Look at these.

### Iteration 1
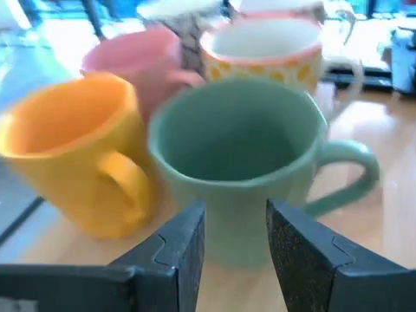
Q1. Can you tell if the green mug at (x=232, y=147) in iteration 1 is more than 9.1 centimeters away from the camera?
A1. yes


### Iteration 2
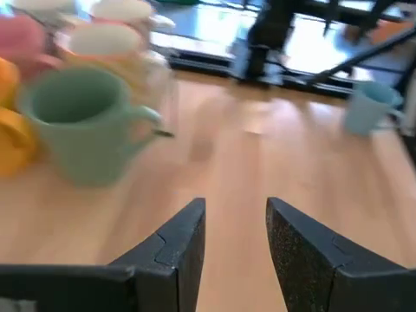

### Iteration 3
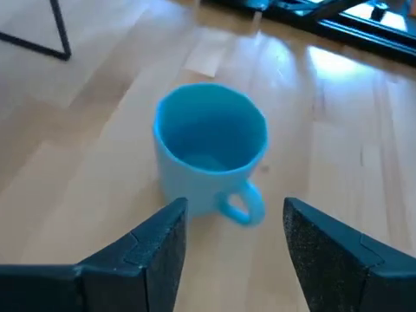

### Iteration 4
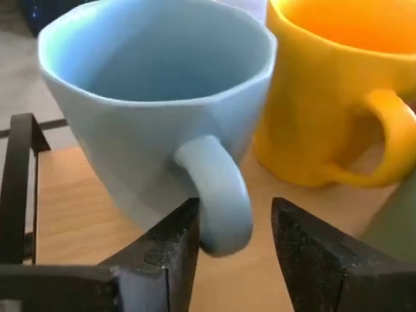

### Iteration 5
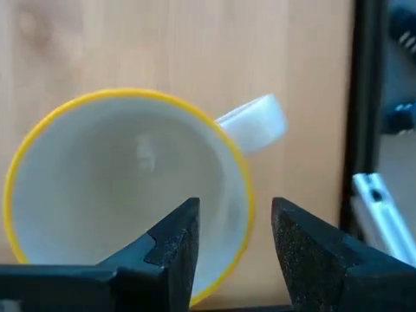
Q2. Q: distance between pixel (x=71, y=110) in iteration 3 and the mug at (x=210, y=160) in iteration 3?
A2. approximately 16.6 centimeters

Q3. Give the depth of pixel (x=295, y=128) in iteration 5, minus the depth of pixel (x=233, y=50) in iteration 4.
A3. 9.1 centimeters

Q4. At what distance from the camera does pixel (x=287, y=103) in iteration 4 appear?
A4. approximately 13.7 centimeters

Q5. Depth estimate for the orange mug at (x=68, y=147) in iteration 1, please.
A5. approximately 14.3 centimeters

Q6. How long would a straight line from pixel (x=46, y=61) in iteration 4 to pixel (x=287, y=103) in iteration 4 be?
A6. approximately 10.3 centimeters

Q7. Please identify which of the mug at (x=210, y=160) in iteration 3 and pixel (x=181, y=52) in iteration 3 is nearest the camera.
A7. the mug at (x=210, y=160) in iteration 3

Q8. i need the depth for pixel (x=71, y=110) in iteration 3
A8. approximately 31.4 centimeters

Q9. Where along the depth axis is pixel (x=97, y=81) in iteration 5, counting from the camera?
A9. approximately 19.4 centimeters

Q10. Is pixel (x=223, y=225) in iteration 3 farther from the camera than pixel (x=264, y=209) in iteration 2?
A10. no

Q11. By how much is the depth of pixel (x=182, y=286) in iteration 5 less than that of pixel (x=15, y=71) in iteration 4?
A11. 177.9 centimeters

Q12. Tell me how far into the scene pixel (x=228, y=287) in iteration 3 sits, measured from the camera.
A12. approximately 24.0 centimeters

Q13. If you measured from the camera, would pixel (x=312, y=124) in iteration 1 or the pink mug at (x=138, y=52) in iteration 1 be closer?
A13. pixel (x=312, y=124) in iteration 1

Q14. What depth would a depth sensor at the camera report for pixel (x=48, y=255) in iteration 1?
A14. approximately 21.4 centimeters

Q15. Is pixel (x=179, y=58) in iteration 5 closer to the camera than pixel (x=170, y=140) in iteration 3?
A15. yes

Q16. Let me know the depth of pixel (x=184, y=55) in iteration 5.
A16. approximately 19.9 centimeters

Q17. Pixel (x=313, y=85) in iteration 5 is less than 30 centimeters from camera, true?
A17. yes

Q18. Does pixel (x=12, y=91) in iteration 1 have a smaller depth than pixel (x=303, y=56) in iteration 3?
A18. no

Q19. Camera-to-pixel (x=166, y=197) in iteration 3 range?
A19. approximately 27.4 centimeters

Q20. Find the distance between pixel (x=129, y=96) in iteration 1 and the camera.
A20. approximately 17.0 centimeters

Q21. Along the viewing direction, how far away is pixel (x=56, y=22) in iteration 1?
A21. approximately 395.6 centimeters

